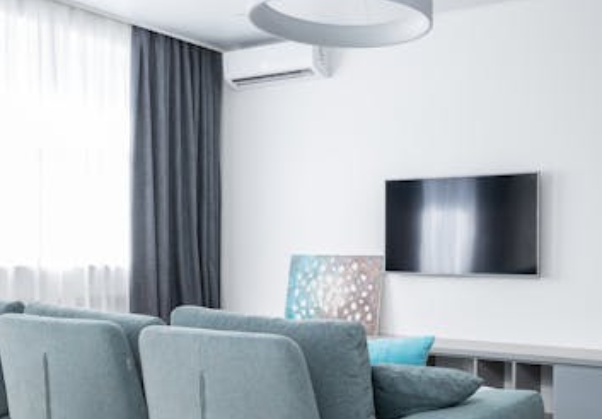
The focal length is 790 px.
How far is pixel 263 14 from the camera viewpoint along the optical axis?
11.1 feet

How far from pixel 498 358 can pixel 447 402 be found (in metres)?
2.04

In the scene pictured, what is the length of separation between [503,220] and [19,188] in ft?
9.93

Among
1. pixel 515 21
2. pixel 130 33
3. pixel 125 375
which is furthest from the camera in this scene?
pixel 130 33

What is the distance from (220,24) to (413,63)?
1432 mm

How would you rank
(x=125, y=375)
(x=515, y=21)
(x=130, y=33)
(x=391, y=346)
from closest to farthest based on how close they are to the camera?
(x=125, y=375) → (x=391, y=346) → (x=515, y=21) → (x=130, y=33)

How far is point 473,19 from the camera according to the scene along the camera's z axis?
17.0 ft

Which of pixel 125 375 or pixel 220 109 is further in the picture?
pixel 220 109

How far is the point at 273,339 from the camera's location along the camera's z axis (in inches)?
84.1

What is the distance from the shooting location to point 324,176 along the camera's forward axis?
5.94m

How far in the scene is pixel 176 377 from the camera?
2384 mm

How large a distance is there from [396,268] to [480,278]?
0.61 m

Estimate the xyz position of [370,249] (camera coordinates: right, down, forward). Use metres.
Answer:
(0.50, 0.29, 5.64)

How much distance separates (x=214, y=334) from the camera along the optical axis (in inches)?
89.8

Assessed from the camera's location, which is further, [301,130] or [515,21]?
[301,130]

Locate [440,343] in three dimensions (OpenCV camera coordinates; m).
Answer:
(0.87, 0.83, 4.83)

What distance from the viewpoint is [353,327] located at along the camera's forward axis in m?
2.32

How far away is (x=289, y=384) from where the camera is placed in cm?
213

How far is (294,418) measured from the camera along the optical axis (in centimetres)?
212

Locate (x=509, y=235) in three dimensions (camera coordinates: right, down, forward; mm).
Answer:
(1304, 164, 4848)

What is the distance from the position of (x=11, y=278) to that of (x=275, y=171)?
2089 mm

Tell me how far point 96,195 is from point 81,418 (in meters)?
3.09

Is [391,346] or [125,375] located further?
[391,346]
